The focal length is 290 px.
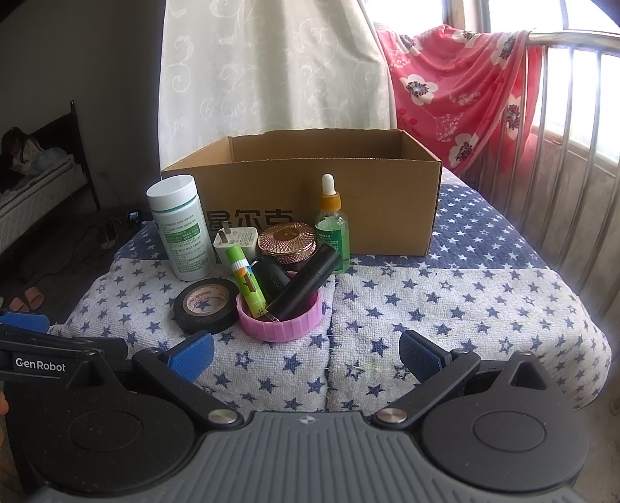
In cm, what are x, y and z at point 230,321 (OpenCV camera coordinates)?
(-6.7, 4.9, 24.1)

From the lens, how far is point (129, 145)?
5.530 feet

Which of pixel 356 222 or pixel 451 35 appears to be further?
pixel 451 35

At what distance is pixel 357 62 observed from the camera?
3.314ft

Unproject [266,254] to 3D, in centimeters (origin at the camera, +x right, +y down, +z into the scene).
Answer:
(-3.9, -0.9, 27.0)

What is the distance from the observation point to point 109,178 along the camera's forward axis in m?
1.81

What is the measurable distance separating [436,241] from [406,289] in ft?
0.40

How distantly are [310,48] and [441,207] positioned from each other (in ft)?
3.17

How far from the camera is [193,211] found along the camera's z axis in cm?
26.5

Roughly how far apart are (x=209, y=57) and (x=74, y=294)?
1219 millimetres

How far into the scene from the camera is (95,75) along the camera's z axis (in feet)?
4.37

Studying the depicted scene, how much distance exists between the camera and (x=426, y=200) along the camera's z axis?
0.903ft

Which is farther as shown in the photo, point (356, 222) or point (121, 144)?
point (121, 144)

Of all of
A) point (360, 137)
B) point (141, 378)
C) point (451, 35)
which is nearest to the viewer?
point (141, 378)

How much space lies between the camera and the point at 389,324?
0.23 m

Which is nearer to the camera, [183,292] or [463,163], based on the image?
[183,292]

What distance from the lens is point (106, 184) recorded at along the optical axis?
1.83m

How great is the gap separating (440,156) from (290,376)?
4.860 ft

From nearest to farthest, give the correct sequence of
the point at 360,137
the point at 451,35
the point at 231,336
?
the point at 231,336 < the point at 360,137 < the point at 451,35

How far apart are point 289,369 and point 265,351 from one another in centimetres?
2.3

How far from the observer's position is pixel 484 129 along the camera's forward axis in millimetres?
1043

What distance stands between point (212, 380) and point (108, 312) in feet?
0.48

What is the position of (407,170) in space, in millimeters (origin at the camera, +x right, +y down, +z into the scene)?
(97, -91, 260)
